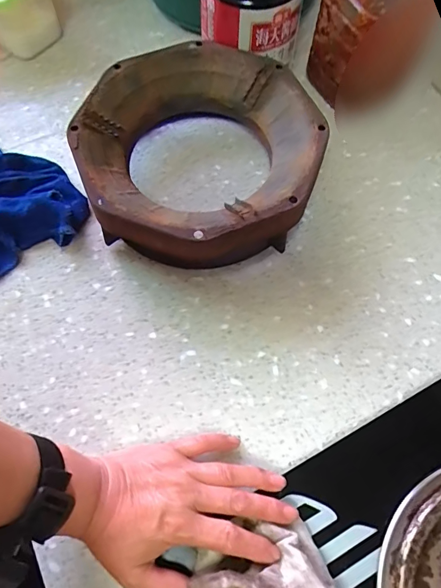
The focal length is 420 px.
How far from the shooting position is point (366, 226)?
458 millimetres

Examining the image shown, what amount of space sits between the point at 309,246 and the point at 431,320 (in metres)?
0.14

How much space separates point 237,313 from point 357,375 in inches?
5.05

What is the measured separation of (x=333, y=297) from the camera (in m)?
0.42

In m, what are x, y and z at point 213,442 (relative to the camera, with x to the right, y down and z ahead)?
(-0.006, 0.127, 0.354)

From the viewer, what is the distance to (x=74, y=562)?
0.33 meters

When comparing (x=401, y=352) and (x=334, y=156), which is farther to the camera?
(x=334, y=156)

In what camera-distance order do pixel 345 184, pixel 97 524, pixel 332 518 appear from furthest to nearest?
pixel 345 184
pixel 332 518
pixel 97 524

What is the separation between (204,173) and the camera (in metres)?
0.47

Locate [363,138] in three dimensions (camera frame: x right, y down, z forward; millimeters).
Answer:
(177, -192, 513)

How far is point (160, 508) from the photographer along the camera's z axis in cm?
30.5

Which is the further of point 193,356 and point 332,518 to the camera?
point 193,356

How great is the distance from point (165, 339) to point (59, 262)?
0.457 feet

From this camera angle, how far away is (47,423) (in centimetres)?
37.0

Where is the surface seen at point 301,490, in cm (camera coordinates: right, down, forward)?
(6.8, 16.4, 34.8)

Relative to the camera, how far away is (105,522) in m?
0.30

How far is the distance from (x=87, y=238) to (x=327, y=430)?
30.5 cm

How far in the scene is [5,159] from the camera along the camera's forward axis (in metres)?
0.43

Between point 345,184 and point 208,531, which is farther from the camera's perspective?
point 345,184

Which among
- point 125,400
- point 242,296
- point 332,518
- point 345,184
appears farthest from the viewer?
point 345,184

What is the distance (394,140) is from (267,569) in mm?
477

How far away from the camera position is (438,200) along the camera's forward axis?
1.563 ft

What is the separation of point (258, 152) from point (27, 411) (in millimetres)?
373
